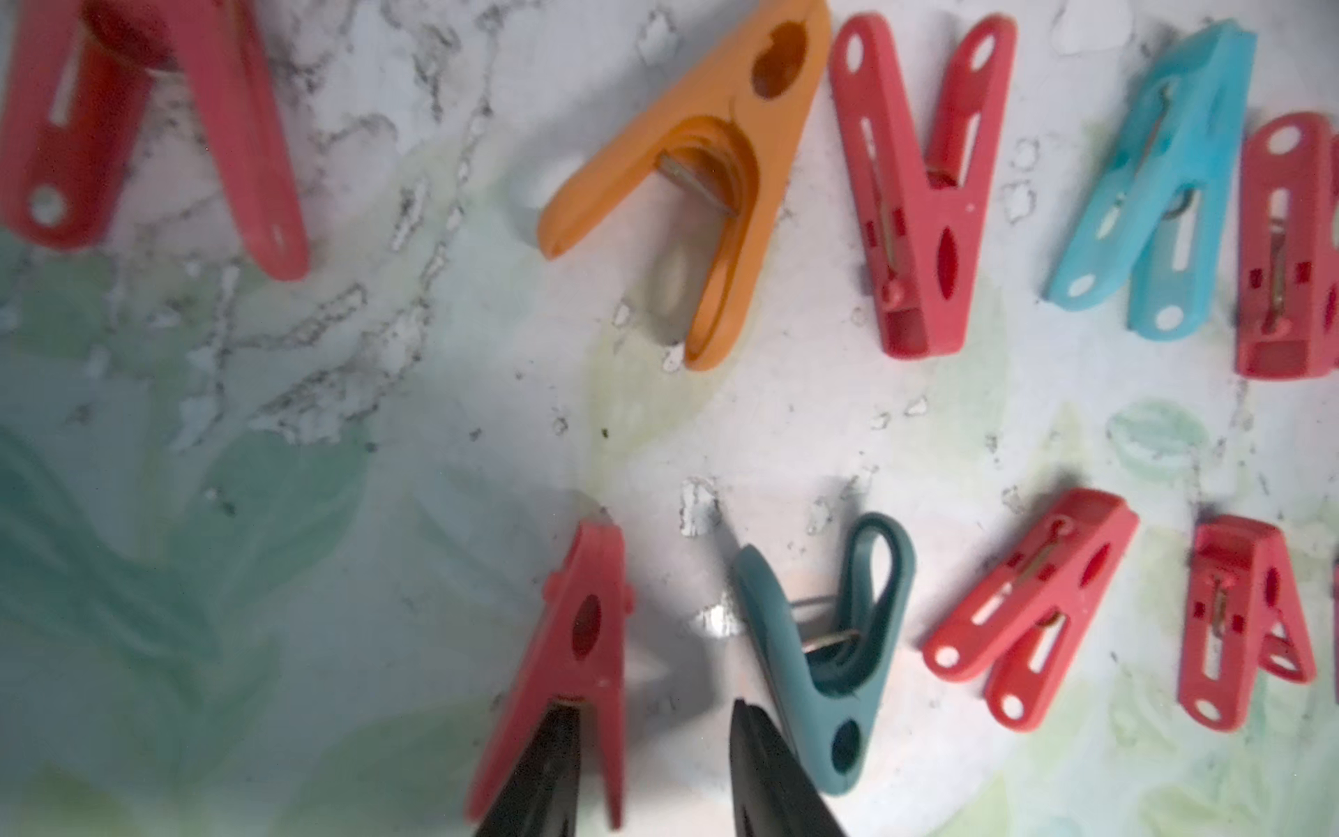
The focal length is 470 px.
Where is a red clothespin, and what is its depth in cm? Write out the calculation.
Position in the image: (1020, 620)
Edge pixels: (991, 672), (1123, 499)
Size in the image = √((1123 - 991)² + (672 - 499)²) = 218 px
Real size ≈ 4.9 cm
Distance from the camera = focal length × real size / size in the image = 470 × 4.9 / 218 = 10.6 cm
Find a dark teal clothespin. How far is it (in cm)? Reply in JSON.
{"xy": [830, 681], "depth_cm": 9.7}
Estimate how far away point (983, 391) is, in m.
0.11
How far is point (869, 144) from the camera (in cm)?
8.7
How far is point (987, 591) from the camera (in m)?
0.11
